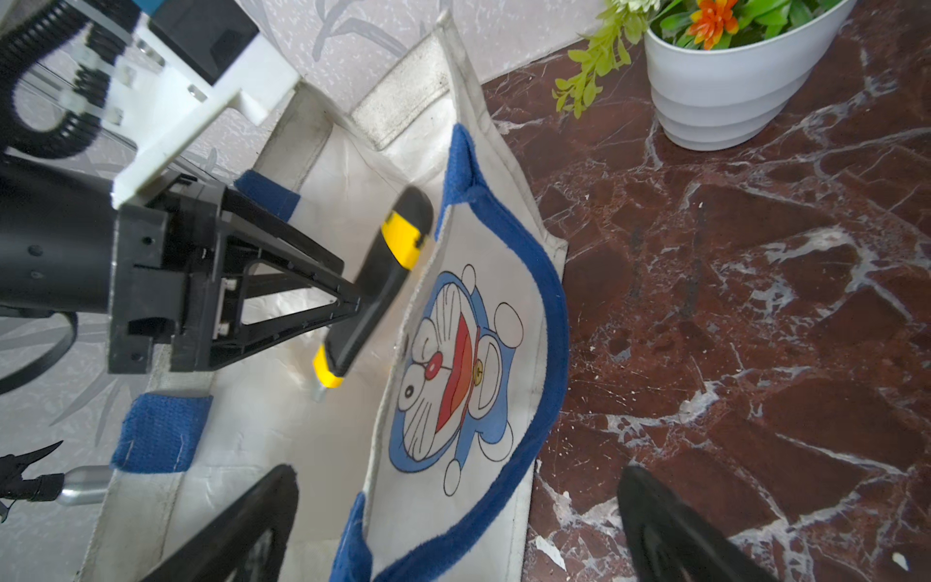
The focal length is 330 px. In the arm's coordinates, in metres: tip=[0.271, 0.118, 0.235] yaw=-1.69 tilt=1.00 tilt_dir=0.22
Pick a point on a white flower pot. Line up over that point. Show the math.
White flower pot: at (719, 91)
Spot straight below the gripper: (582, 470)
Error right in the picture ~ 0.153 m
Error up in the picture ~ 0.244 m
Picture right, in the arm's axes = (cos(yaw), sin(yaw)) = (cos(-1.69), sin(-1.69)) = (-0.119, -0.993)
Picture up, in the arm's axes = (-sin(yaw), cos(yaw)) = (0.993, -0.119)
Move = error right * picture right + error up * picture up = 0.153 * (-0.119, -0.993) + 0.244 * (0.993, -0.119) = (0.224, -0.181) m
New position = tip + move = (0.271, 0.118) + (0.224, -0.181) = (0.495, -0.063) m
Length of the move = sqrt(0.224**2 + (-0.181)**2) = 0.288 m
Already lined up (within 0.02 m)? 0.288 >= 0.02, so no
